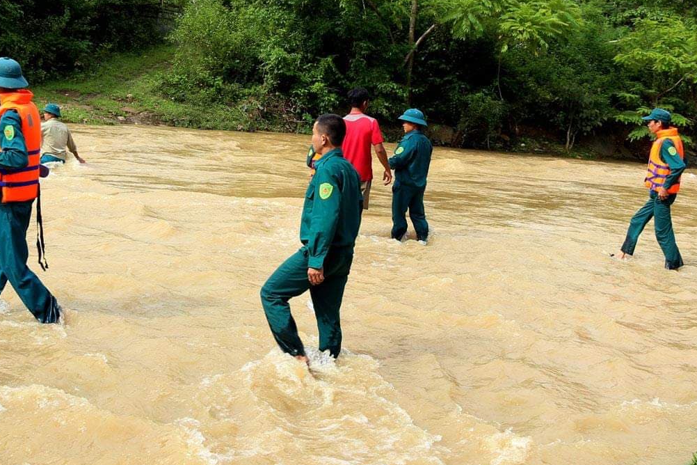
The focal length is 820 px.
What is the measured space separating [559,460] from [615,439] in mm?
557

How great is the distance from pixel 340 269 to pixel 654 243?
7.61 m

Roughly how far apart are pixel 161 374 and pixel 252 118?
19.5 meters

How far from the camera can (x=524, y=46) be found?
25.5m

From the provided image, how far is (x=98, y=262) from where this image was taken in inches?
327

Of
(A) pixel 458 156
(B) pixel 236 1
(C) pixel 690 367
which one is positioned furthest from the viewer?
(B) pixel 236 1

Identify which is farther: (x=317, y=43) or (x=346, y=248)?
(x=317, y=43)

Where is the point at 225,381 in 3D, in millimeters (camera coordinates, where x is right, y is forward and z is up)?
(-846, 5584, -1005)

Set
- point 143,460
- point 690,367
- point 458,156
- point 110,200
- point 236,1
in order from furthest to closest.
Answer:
point 236,1
point 458,156
point 110,200
point 690,367
point 143,460

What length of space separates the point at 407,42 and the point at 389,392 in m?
21.2

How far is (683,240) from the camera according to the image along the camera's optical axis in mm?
12739

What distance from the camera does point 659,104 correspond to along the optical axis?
2670cm

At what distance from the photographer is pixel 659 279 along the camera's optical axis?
32.7 feet

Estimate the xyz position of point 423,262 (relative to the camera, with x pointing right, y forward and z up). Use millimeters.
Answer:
(837, 9766, -327)

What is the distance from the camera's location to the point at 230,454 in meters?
4.57

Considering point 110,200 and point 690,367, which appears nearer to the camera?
point 690,367

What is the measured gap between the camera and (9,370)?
5331 mm

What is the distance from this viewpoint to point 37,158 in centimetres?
607

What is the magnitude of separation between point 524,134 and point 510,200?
501 inches

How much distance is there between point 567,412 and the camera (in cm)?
573

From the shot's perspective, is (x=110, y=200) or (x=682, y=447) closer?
(x=682, y=447)

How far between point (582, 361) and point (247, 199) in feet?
23.0

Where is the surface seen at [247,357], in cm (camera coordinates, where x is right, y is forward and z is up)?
(-75, 606, -91)
